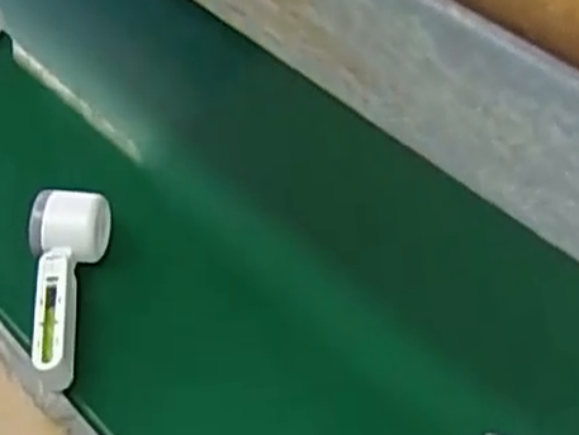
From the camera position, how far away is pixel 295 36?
0.453 feet

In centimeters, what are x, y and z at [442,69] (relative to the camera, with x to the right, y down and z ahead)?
(2.1, -2.1, 12.0)

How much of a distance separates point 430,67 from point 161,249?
683mm

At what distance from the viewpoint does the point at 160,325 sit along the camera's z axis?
77.6cm

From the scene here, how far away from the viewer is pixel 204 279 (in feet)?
2.542

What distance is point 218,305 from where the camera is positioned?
76.1 cm

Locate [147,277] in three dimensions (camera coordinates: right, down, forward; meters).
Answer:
(-0.127, 0.052, 0.786)

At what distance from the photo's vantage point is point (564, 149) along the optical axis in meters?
0.108

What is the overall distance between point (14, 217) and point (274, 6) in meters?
0.800

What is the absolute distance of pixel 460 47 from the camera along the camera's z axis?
114mm

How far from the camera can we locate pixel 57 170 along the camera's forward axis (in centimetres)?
89.8

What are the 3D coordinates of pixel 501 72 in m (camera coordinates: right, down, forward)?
(0.027, -0.019, 0.110)

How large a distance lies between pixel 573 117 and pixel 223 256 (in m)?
0.674

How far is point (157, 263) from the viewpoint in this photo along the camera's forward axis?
2.583 feet

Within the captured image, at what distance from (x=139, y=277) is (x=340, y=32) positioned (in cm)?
68.0

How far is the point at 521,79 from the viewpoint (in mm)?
108
